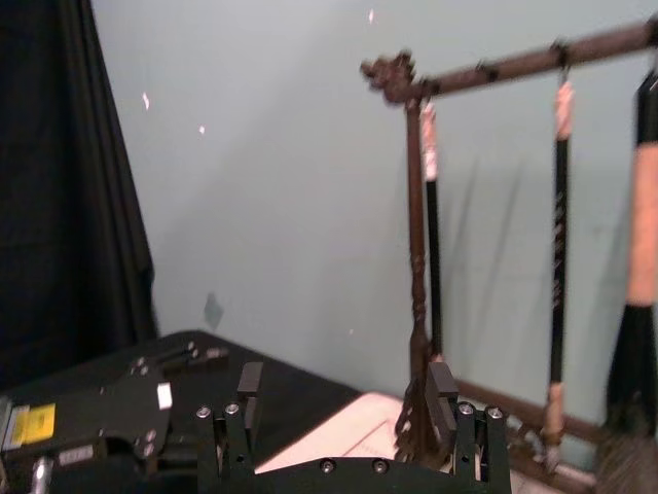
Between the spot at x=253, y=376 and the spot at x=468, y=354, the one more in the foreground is the spot at x=253, y=376.
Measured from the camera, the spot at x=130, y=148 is 35.3 inches away.
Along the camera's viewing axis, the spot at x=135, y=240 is 34.5 inches out.
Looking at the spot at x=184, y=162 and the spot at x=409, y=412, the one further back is the spot at x=184, y=162.
